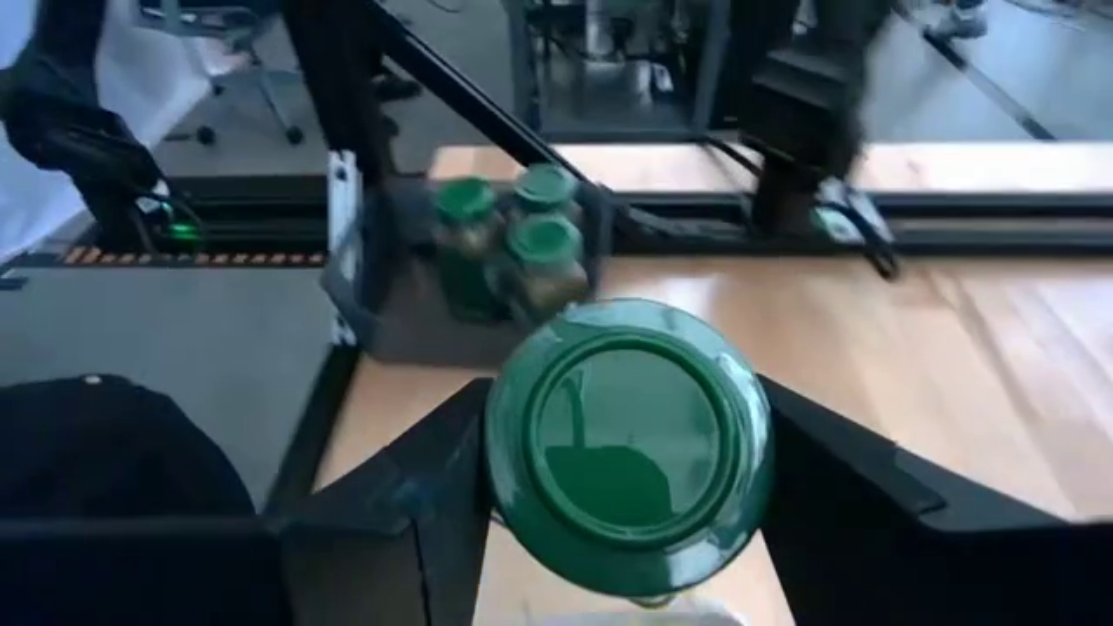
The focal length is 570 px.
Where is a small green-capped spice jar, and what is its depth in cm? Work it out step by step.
Position in the image: (628, 433)
Opposite edges: (486, 449), (771, 449)
Size in pixels = 771 − 486 = 285 px
Physical size ≈ 4.2 cm
Depth = focal length × physical size ÷ size in pixels = 570 × 4.2 ÷ 285 = 8.4 cm
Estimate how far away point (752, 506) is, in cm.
7.9
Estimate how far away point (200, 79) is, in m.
2.66
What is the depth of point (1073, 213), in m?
0.52
